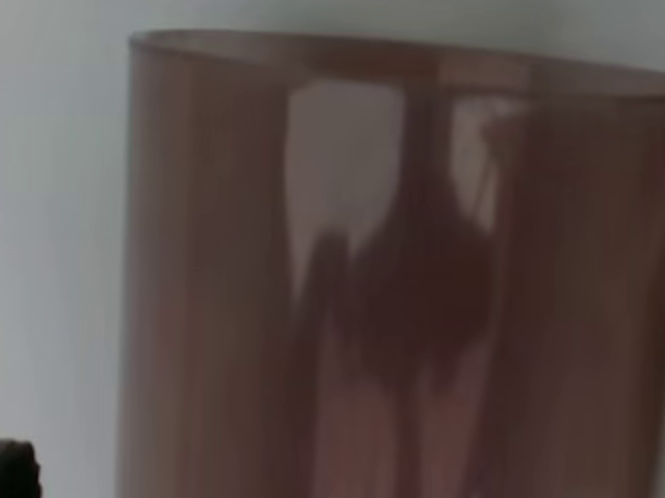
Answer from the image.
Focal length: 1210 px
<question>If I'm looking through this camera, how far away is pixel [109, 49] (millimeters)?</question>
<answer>Maybe 183 millimeters.</answer>
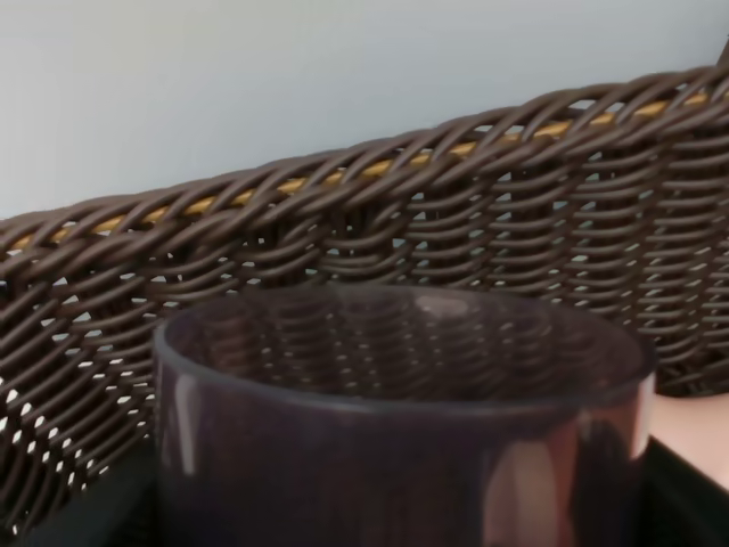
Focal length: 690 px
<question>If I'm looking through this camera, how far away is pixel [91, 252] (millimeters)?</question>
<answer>Maybe 174 millimeters.</answer>
